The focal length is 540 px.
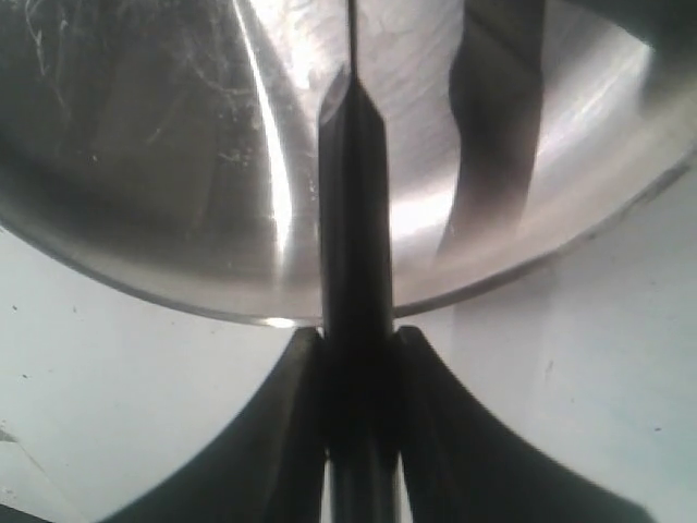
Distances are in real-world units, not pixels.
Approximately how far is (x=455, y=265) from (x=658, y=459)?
81 mm

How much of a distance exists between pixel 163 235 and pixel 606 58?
0.125 m

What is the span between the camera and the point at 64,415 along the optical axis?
236mm

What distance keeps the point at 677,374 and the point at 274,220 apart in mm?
112

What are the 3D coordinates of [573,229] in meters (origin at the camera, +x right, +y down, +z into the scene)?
(0.050, -0.002, 0.119)

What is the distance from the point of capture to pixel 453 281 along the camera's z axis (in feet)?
0.426

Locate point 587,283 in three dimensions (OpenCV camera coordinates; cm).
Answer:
(6.0, 1.2, 13.4)

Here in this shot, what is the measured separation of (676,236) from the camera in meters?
0.123

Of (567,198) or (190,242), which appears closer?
(567,198)

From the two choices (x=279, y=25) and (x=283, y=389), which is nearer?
(x=283, y=389)

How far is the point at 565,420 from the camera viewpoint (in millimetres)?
152

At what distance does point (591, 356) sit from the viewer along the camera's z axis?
142mm

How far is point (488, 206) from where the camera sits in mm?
127

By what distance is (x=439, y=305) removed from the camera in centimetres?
13.3

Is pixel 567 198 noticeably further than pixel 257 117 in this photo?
No

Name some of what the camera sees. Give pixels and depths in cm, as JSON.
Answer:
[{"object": "plate", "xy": [154, 163], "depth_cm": 15.8}, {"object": "knife", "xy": [354, 208], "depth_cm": 11.1}]

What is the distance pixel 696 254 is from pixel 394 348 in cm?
7.5

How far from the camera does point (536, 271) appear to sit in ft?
0.449
